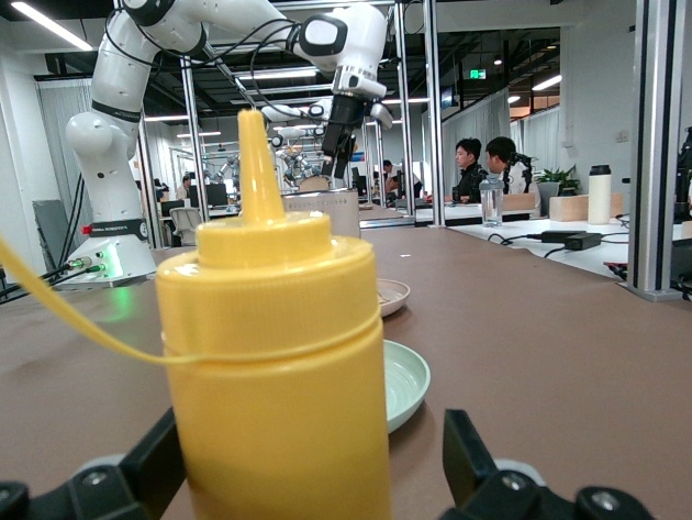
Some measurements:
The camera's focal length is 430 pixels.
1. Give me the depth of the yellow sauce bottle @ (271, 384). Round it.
The camera is 10 cm from the yellow sauce bottle @ (271, 384).
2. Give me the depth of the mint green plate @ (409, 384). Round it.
The camera is 36 cm from the mint green plate @ (409, 384).
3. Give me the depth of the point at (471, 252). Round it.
The camera is 106 cm from the point at (471, 252).
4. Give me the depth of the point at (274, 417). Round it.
The camera is 10 cm from the point at (274, 417).
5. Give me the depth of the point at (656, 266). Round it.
The camera is 59 cm from the point at (656, 266).
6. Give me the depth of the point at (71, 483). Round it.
The camera is 10 cm from the point at (71, 483).
